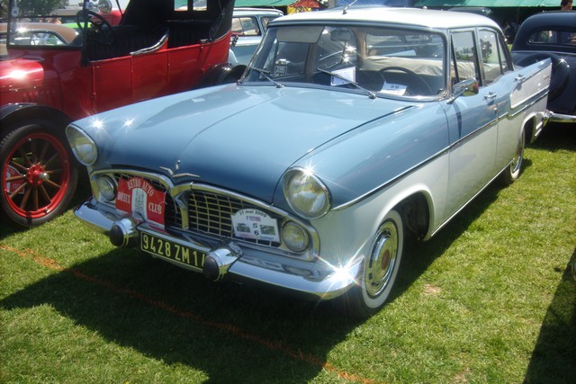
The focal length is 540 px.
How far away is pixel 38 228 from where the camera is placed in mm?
4285

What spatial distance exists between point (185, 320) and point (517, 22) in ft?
72.3

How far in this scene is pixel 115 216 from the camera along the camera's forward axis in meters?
3.21

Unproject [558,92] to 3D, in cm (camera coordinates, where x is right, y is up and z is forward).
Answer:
(326, 120, 652)

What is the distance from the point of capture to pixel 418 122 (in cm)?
315

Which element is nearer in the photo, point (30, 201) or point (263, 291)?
point (263, 291)

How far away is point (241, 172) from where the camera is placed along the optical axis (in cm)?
262

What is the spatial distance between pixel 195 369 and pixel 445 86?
2.32m

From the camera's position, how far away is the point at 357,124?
2.96 m

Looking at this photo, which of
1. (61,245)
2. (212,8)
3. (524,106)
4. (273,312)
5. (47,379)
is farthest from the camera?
(212,8)

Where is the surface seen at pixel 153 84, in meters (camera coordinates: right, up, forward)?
(-1.37, 1.10, 5.52)

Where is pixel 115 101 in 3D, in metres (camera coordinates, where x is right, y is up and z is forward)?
(-1.64, 0.87, 5.15)

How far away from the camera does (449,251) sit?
3.96 metres

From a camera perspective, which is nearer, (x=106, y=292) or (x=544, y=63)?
(x=106, y=292)

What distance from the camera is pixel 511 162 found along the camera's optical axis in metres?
5.04

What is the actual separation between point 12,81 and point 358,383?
11.9 ft

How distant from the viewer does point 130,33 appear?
6.21 m

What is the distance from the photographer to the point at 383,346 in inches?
112

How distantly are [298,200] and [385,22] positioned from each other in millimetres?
1811

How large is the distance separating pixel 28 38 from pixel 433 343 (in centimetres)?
444

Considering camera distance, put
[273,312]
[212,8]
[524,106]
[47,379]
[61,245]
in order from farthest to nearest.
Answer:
1. [212,8]
2. [524,106]
3. [61,245]
4. [273,312]
5. [47,379]

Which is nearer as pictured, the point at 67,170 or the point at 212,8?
the point at 67,170

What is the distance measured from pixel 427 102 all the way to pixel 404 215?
0.73 m
